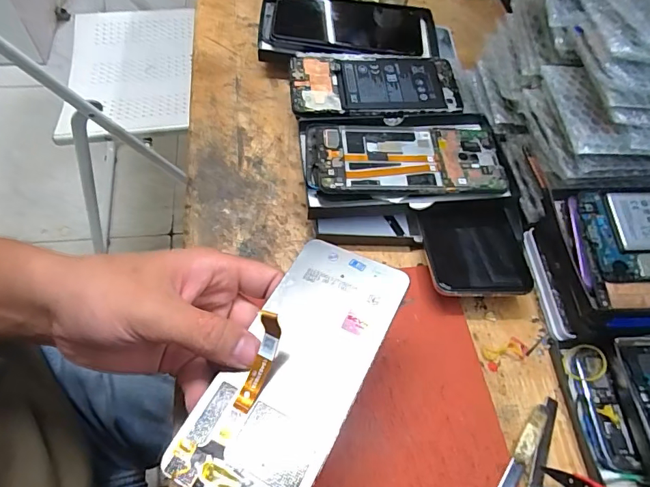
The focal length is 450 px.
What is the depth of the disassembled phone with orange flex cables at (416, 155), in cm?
38.2
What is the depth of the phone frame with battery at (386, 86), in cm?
42.8
